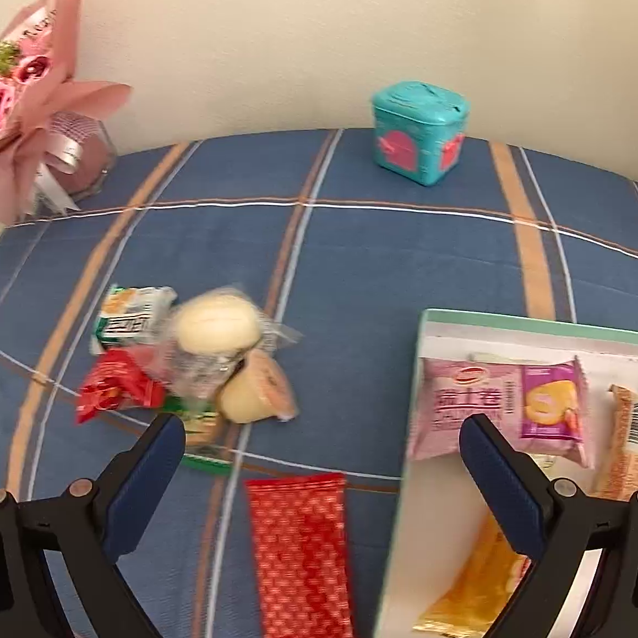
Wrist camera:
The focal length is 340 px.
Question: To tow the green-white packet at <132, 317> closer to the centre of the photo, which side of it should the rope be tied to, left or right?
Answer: Right

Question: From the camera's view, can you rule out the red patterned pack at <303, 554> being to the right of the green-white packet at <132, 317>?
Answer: No

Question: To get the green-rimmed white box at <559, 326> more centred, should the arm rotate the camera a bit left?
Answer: No

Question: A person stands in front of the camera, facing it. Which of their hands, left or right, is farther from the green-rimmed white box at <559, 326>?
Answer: Right

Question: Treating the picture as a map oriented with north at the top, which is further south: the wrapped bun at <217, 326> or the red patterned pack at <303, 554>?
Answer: The red patterned pack

